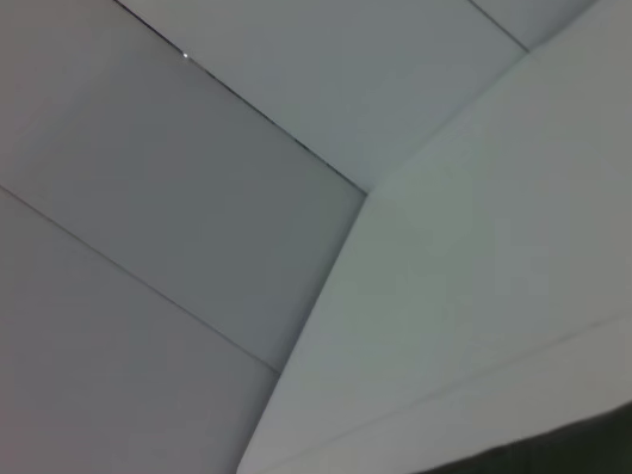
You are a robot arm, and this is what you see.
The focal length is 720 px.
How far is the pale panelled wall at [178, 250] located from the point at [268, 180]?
0.226 m

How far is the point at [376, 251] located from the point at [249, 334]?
0.227 m

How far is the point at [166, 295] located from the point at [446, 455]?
0.598 m

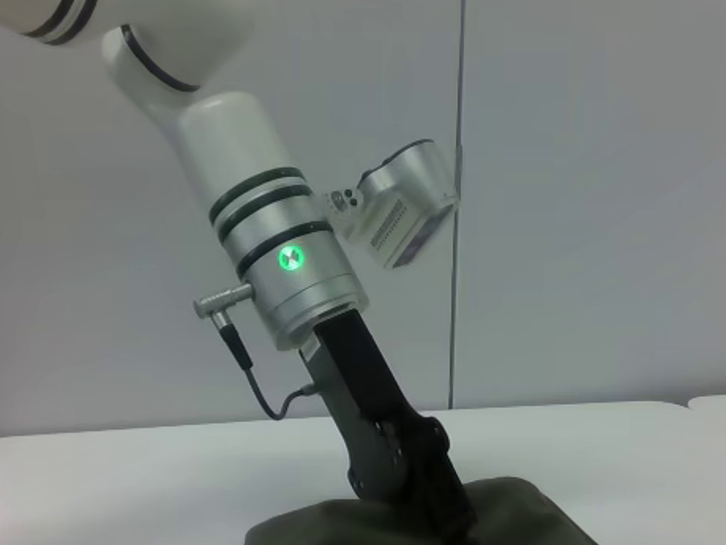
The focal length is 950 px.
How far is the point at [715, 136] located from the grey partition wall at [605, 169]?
0.108 m

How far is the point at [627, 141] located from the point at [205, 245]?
0.375 m

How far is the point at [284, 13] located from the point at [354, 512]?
0.406 m

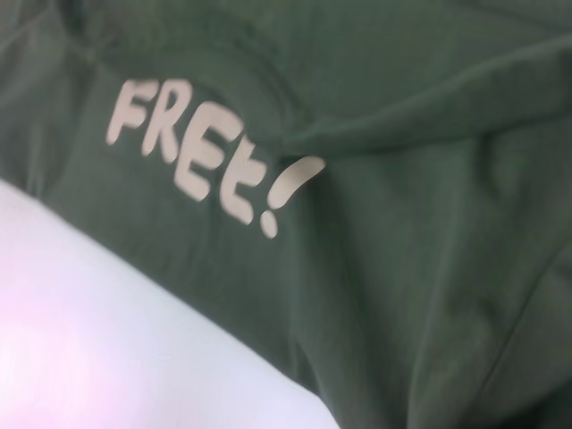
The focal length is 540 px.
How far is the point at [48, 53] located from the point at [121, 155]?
0.128 m

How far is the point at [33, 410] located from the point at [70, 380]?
0.043 m

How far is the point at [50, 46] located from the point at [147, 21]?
0.103 m

